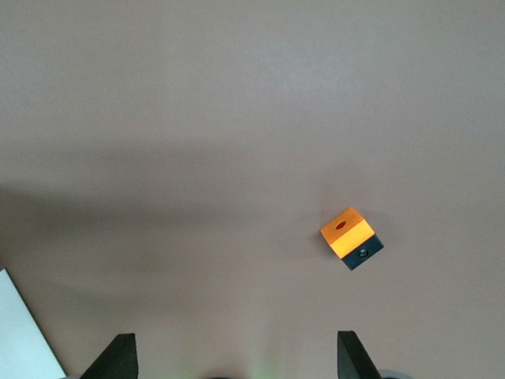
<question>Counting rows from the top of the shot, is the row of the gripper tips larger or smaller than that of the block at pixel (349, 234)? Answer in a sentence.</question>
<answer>The row number is larger for the gripper tips.</answer>
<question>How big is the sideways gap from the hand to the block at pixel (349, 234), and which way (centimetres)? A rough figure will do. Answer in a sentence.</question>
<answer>I need to move sideways to line up with the block at pixel (349, 234), and the move is 16 centimetres right.</answer>
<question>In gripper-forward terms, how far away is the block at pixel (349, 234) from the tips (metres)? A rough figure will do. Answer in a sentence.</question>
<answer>The approach-axis offset between the TCP and the block at pixel (349, 234) is 0.40 metres.</answer>
